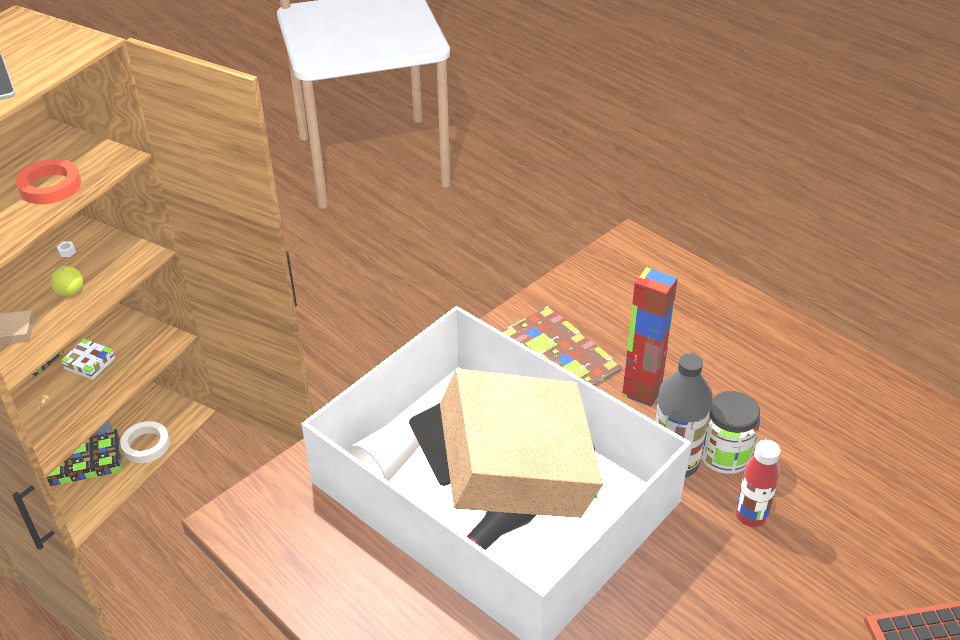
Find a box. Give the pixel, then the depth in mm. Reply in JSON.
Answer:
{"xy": [649, 335], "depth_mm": 1528}

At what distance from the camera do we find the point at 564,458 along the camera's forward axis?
135.0 centimetres

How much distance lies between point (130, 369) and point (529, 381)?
1.34 meters

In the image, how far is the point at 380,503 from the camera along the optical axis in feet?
4.60

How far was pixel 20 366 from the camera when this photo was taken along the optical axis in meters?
2.12

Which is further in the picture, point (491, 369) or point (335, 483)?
point (491, 369)

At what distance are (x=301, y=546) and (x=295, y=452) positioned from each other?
0.532 ft

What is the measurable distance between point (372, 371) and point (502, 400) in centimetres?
21.4

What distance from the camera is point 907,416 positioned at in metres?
1.60

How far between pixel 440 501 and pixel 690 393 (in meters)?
0.36

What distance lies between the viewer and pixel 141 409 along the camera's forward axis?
2.71 metres

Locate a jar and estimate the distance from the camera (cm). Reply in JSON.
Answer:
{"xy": [731, 432], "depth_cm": 146.6}

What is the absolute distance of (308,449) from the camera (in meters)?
1.47

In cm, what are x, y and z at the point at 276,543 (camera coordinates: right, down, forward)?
(-26.5, 29.1, 144.3)

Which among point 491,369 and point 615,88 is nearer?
point 491,369

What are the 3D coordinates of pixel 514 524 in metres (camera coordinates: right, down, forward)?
(0.044, 0.260, 1.412)

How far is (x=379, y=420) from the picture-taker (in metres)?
1.57

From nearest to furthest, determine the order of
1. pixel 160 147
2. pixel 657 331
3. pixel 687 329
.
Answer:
pixel 657 331, pixel 687 329, pixel 160 147

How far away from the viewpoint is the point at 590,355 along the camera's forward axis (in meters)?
1.68
